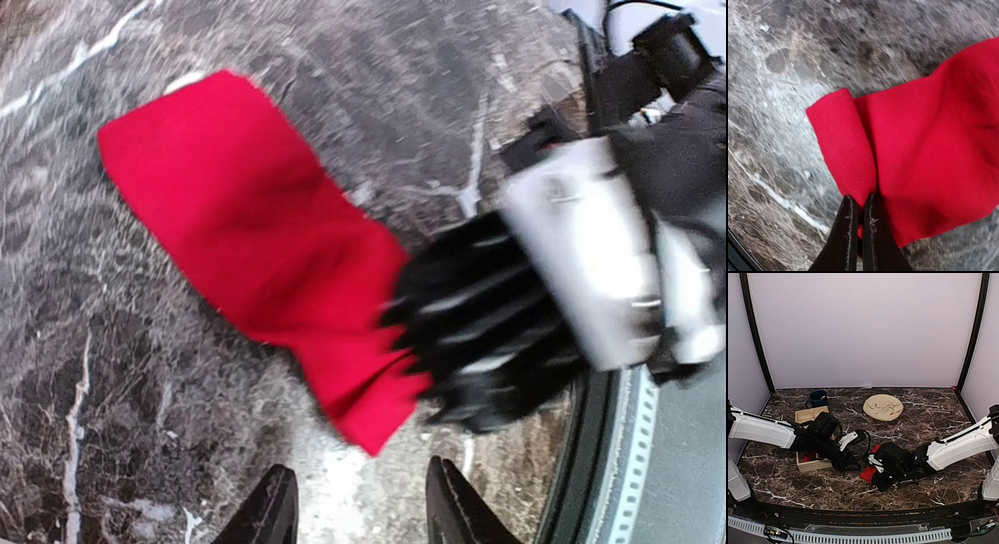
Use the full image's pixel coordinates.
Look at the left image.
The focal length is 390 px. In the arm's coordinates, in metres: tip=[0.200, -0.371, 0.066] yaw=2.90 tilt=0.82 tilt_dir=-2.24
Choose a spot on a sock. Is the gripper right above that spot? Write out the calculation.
Sock: at (261, 249)
Where the gripper would land: (301, 449)
Error right in the picture: about -0.020 m
Error up in the picture: about 0.076 m
Picture right, in the arm's axes = (cos(yaw), sin(yaw)) = (cos(2.90), sin(2.90)) = (-0.971, 0.239)
Picture up, in the arm's axes = (-sin(yaw), cos(yaw)) = (-0.239, -0.971)
Move = error right * picture right + error up * picture up = -0.020 * (-0.971, 0.239) + 0.076 * (-0.239, -0.971) = (0.001, -0.079) m
New position = tip + move = (0.200, -0.371) + (0.001, -0.079) = (0.201, -0.450) m
Length of the move = sqrt(0.001^2 + (-0.079)^2) = 0.079 m
Lined up (within 0.02 m)? 0.079 >= 0.02, so no
